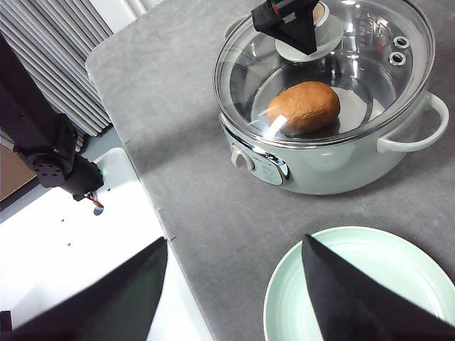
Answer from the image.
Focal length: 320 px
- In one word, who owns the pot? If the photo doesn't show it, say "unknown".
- Unknown
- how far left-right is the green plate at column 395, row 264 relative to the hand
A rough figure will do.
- right by 18 centimetres
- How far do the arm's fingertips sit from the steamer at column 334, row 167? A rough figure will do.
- approx. 25 centimetres
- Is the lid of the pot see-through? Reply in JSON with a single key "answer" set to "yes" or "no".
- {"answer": "yes"}
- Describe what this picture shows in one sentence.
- A black gripper is at the knob of a glass lid on a pale pot with a brown bread roll inside, next to a light green plate on a grey surface.
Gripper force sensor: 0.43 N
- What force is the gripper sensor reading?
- 0.43 N
